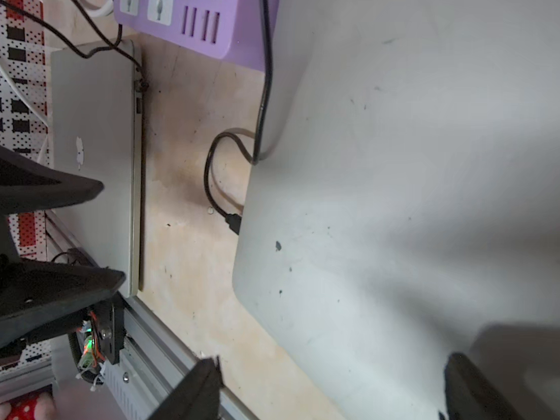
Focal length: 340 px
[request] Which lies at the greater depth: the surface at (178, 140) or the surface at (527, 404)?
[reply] surface at (178, 140)
